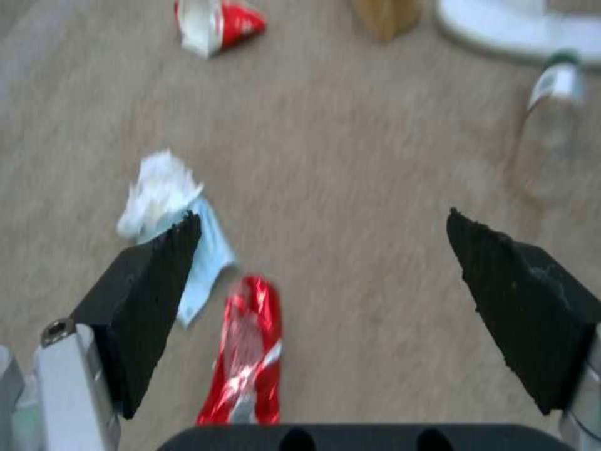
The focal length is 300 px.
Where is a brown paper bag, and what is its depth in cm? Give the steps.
Location: (379, 20)
Edges: (362, 20), (417, 20)
Apparent size = 417 − 362 = 55 px
True size ≈ 9.0 cm
Distance = focal length × true size / apparent size = 300 × 9.0 / 55 = 49.1 cm
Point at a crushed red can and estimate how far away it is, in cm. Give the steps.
Location: (211, 25)
Edges: (179, 28), (265, 28)
Apparent size = 265 − 179 = 86 px
True size ≈ 15.2 cm
Distance = focal length × true size / apparent size = 300 × 15.2 / 86 = 53.0 cm
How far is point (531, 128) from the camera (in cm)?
37.3
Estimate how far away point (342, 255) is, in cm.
34.2
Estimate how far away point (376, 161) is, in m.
0.396
